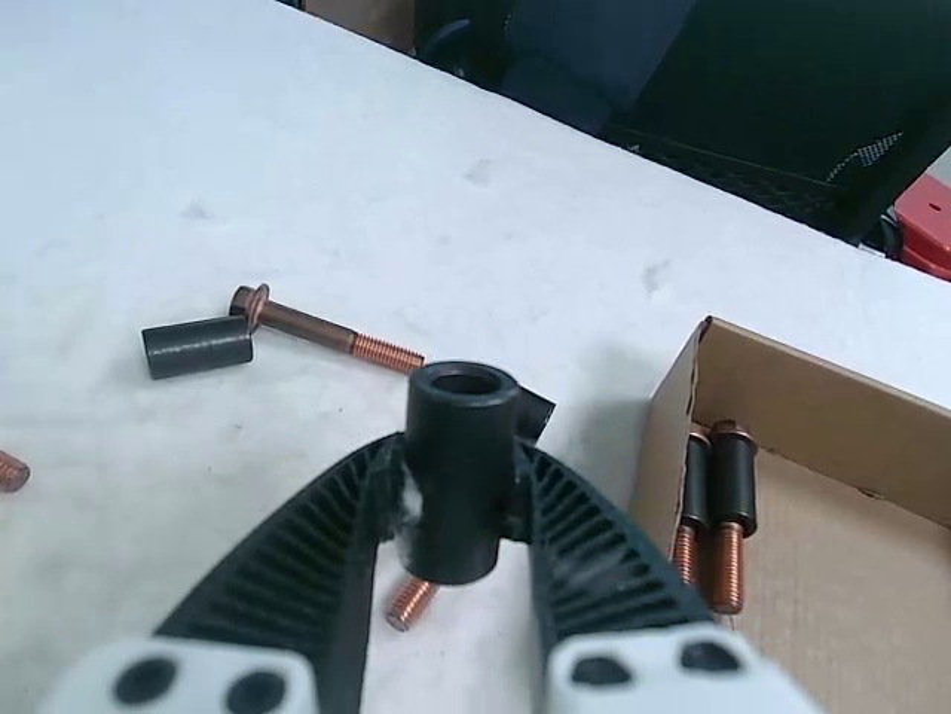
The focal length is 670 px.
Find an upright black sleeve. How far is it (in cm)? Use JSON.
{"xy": [462, 424], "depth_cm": 11.9}
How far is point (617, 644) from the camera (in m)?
0.077
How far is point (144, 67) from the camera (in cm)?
37.2
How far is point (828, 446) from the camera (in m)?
0.264
